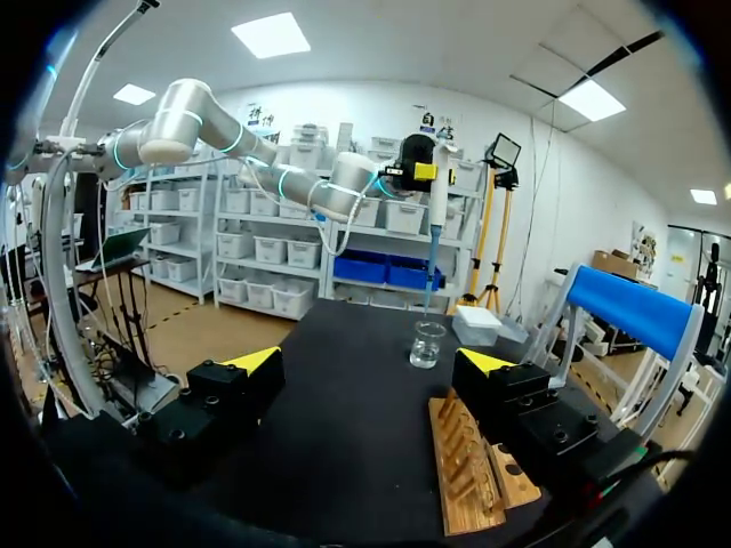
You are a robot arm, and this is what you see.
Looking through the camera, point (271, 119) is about 7.3 feet away.
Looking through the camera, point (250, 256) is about 7.1 feet away.
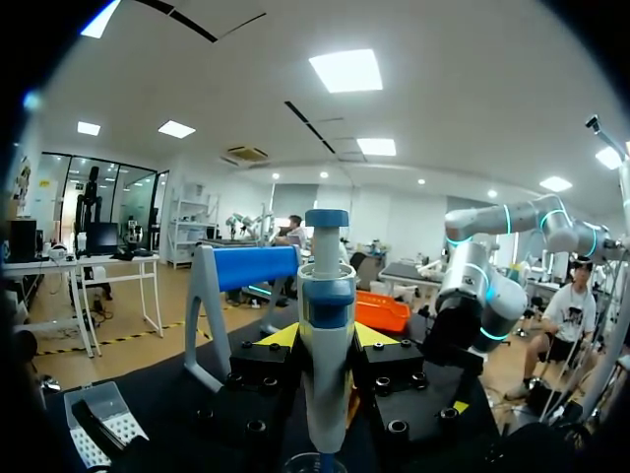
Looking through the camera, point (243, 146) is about 11.7 feet away.
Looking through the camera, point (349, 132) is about 9.3 feet away.
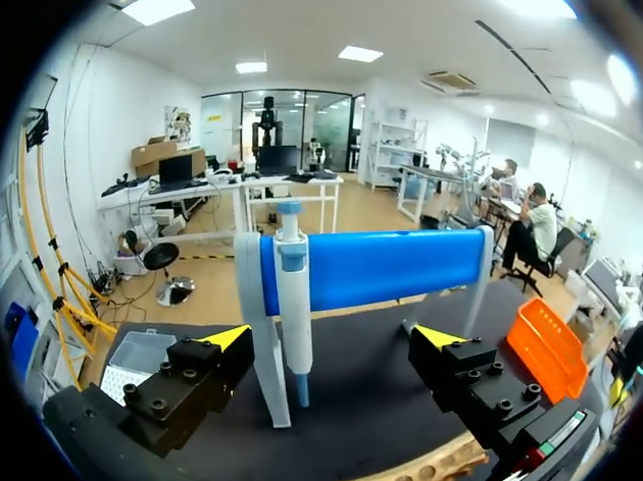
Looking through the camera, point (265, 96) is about 14.7 feet away.
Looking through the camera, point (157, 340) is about 1.0 feet away.
